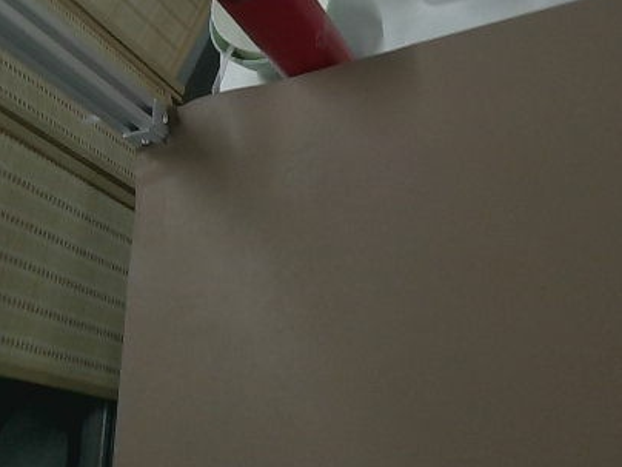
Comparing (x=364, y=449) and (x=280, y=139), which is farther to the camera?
(x=280, y=139)

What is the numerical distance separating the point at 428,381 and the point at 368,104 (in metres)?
0.187

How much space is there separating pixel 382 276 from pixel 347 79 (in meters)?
0.146

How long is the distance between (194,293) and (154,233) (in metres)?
0.058

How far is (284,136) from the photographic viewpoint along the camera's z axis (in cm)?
49.9

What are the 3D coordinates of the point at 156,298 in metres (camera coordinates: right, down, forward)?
(-0.104, 0.043, 0.497)

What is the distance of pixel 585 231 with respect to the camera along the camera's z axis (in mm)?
406

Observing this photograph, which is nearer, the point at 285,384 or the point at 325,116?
the point at 285,384

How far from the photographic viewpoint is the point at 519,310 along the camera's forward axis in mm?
409

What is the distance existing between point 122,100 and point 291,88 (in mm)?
120

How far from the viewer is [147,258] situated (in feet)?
1.671

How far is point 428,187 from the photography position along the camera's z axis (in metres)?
0.447

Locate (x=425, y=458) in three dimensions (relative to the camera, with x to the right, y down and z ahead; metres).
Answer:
(0.065, 0.126, 0.407)

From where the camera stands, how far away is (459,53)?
46.7 centimetres

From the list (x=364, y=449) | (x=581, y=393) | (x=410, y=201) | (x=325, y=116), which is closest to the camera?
(x=581, y=393)

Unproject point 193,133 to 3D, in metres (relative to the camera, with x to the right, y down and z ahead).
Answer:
(-0.086, -0.074, 0.533)

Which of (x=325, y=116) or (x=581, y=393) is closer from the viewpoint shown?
(x=581, y=393)

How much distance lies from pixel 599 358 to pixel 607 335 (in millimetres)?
13

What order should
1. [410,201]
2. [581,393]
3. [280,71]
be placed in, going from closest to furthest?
[581,393] → [410,201] → [280,71]

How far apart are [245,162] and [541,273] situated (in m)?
0.215

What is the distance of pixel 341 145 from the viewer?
1.569 feet

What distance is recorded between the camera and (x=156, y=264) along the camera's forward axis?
1.657 ft

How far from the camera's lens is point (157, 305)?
1.621 feet
